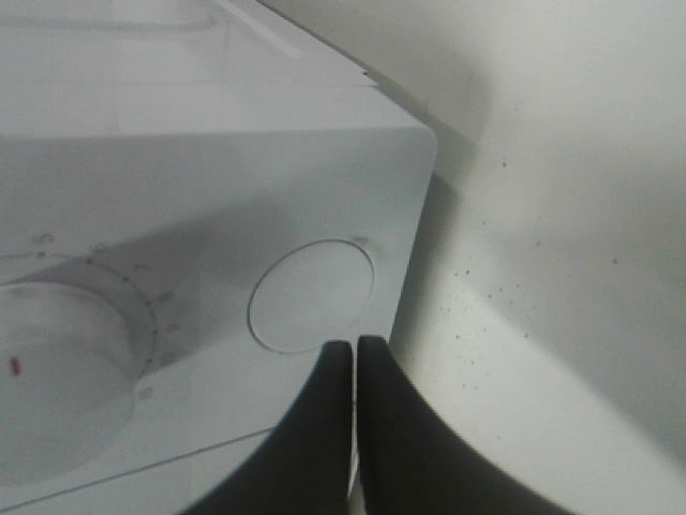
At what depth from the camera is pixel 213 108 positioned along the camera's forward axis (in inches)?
4.47

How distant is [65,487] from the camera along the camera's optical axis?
0.419 ft

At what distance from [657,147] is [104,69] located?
11.6 cm

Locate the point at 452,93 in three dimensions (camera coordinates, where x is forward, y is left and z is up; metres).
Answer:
(0.150, -0.031, 0.040)

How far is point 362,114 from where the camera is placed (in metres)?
0.126

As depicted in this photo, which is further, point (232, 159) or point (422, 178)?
point (422, 178)

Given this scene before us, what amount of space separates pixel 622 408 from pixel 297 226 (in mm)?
77

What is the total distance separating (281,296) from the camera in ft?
0.424

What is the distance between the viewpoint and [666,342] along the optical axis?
10.0 centimetres

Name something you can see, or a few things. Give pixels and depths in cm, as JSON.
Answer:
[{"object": "round button", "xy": [312, 296], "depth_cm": 13.4}]

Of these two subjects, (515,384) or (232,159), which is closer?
(232,159)

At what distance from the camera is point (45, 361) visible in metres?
0.092

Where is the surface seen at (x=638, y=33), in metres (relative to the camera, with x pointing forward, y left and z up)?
(0.100, -0.055, 0.038)

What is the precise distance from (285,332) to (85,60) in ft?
0.262

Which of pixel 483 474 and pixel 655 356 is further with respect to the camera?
pixel 655 356

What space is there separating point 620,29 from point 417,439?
8.5cm

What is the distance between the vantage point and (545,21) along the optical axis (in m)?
0.120

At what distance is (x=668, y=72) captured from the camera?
0.096 meters
